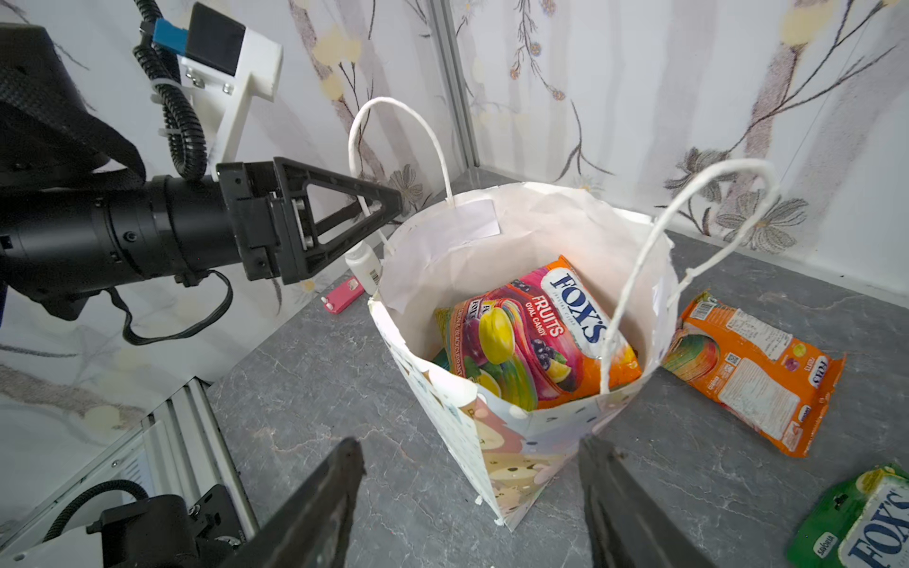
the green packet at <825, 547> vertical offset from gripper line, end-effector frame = 9.5 inches down
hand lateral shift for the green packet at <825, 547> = 12.4 inches to the right
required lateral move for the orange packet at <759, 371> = Right
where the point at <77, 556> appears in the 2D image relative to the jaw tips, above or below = Below
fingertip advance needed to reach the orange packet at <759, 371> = 8.5 inches
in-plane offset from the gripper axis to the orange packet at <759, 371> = 13.2 inches to the right / 6.8 inches down
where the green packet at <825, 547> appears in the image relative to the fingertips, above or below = Below
